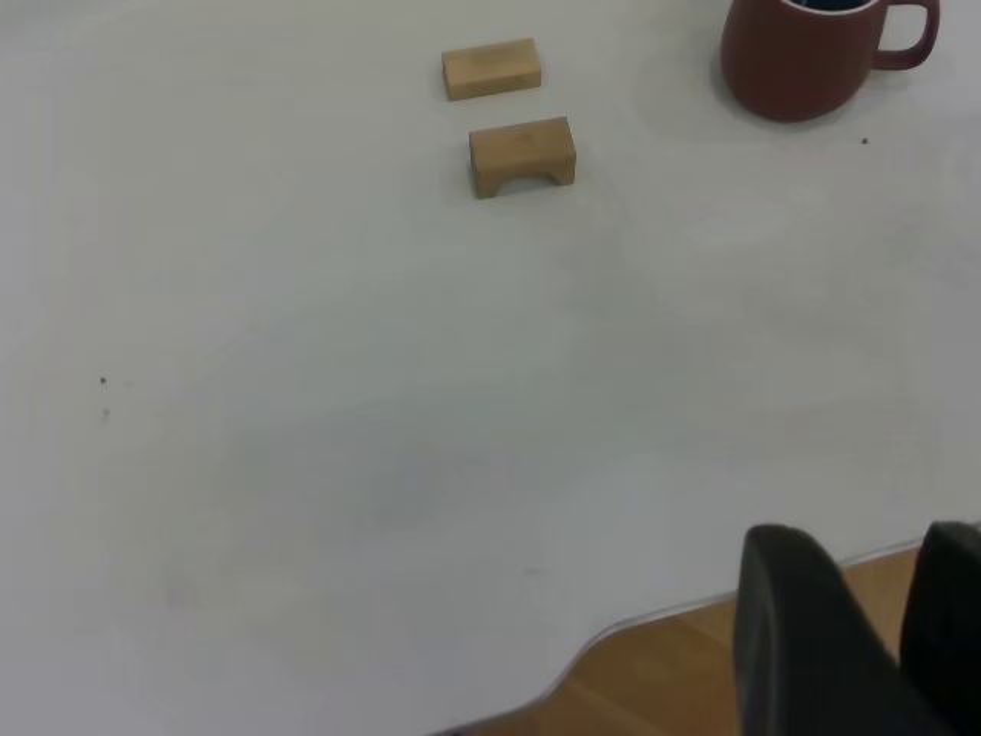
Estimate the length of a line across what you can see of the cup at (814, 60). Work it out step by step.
Physical size ≈ 12.7 cm
Edges: (721, 60), (925, 60)
Apparent size = 925 - 721 = 204 px
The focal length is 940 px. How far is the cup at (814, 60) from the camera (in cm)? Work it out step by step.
Distance from the camera = focal length * physical size / apparent size = 940 * 12.7 / 204 = 58.5 cm
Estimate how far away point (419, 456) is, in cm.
50.7
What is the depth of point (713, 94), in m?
0.616
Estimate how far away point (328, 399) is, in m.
0.523
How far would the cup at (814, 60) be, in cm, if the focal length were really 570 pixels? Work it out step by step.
Distance from the camera = focal length * physical size / apparent size = 570 * 12.7 / 204 = 35.5 cm
